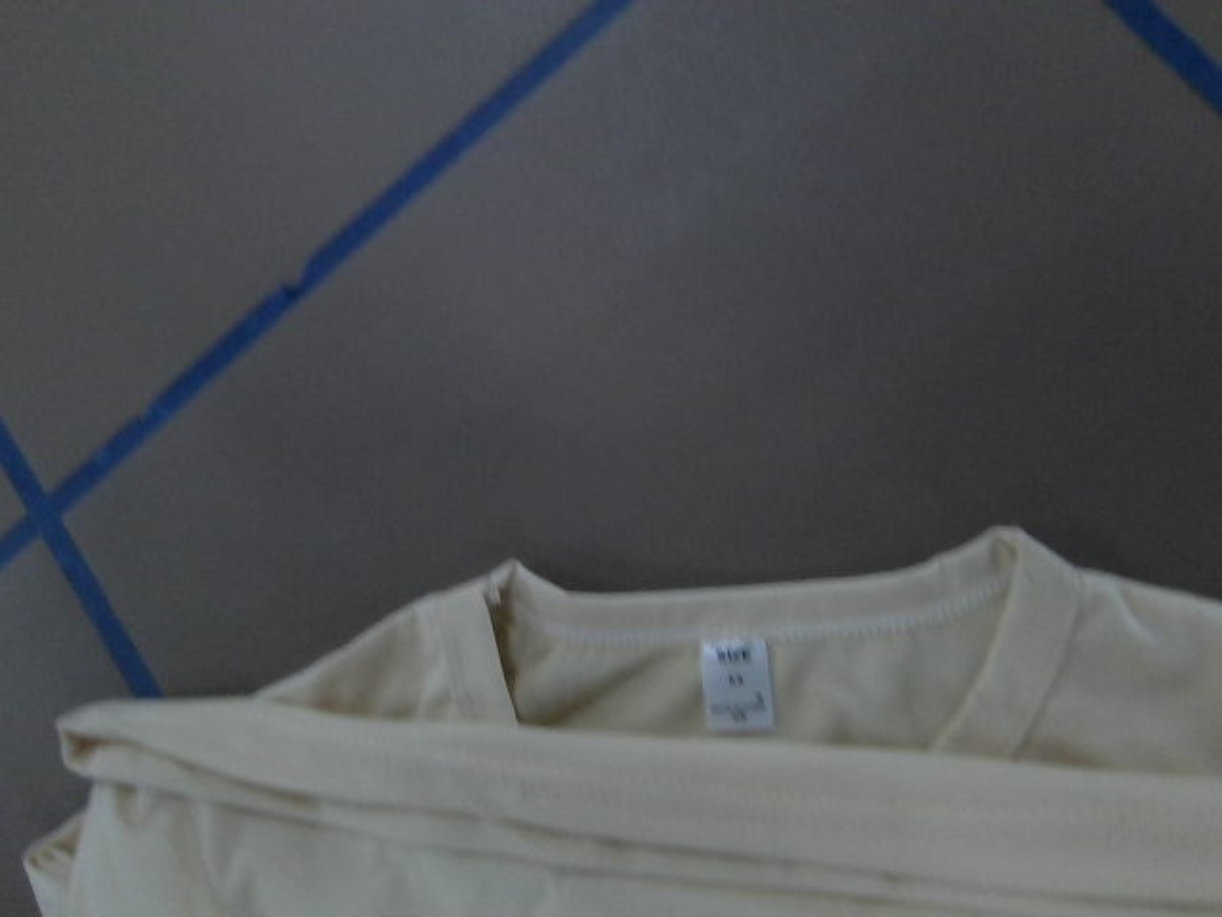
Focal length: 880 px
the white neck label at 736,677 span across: 2 cm
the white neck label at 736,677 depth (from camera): 27 cm
